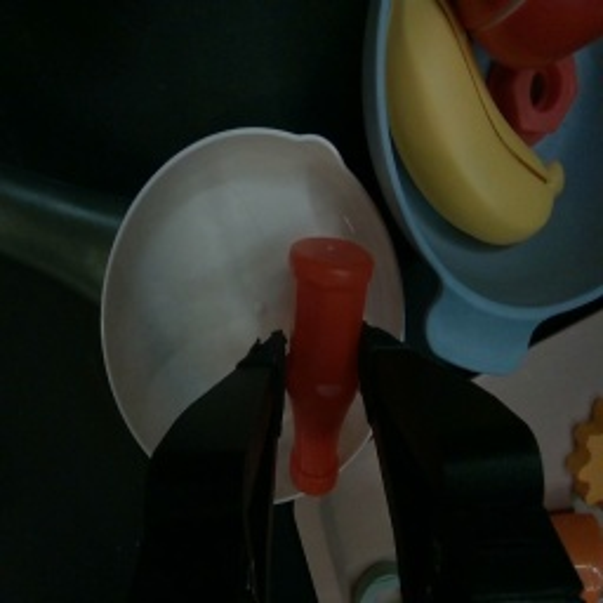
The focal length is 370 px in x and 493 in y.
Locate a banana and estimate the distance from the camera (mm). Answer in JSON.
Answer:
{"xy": [484, 142], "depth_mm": 135}

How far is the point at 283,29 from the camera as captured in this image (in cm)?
15.4

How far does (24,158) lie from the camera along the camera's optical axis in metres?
0.158

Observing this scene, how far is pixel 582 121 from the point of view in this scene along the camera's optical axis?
0.158 metres

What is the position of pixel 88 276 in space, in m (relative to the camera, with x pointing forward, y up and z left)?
(0.163, 0.009, 0.094)

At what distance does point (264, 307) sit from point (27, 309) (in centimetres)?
11.2

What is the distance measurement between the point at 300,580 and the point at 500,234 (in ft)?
0.586

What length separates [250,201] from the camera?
15.7 centimetres

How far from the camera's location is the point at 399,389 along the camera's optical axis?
9.6 cm

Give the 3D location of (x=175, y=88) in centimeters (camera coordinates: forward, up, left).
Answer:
(15.6, 6.8, 5.3)

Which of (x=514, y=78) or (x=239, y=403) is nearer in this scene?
(x=239, y=403)

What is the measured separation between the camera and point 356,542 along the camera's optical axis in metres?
0.209

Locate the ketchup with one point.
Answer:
(323, 295)

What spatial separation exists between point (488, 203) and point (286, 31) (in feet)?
0.320

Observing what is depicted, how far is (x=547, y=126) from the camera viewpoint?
5.87 inches

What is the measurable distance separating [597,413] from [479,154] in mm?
140

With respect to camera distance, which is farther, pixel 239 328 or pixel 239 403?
pixel 239 328

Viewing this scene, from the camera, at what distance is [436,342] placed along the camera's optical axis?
13.4 centimetres

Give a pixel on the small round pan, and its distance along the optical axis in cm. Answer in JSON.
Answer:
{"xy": [213, 274], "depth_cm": 16.6}
